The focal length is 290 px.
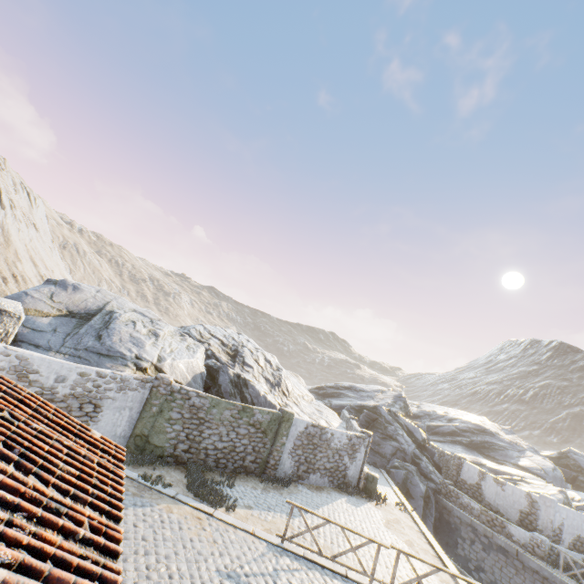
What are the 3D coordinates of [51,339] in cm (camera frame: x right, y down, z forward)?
(-983, 196, 1194)

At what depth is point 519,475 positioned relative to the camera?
2562 centimetres

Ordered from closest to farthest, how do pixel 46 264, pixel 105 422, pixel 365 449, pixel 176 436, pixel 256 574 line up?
1. pixel 256 574
2. pixel 105 422
3. pixel 176 436
4. pixel 365 449
5. pixel 46 264

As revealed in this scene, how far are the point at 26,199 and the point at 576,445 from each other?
5490 inches

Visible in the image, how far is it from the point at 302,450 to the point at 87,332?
11.9m

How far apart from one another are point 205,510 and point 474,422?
114 feet

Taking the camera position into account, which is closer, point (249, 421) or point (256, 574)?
point (256, 574)

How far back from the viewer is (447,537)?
20.2 meters

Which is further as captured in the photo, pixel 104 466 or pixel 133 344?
pixel 133 344

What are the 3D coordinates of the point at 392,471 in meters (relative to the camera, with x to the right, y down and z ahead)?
(7.75, 13.78, 22.44)

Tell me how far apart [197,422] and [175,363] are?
129 inches

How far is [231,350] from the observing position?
23688 mm

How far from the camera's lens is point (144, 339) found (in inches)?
567

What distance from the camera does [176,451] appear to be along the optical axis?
40.3 feet

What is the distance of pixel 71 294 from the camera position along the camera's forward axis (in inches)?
605

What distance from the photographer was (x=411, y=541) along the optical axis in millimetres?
12867

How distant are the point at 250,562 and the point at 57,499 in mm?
7540

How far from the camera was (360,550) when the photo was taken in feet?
35.1

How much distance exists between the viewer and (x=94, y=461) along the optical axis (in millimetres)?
4086

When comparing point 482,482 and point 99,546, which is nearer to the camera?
point 99,546

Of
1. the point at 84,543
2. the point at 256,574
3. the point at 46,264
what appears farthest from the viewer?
the point at 46,264

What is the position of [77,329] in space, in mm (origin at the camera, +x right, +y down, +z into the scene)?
(-9688, 1707, 13164)

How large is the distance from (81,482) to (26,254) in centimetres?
3872
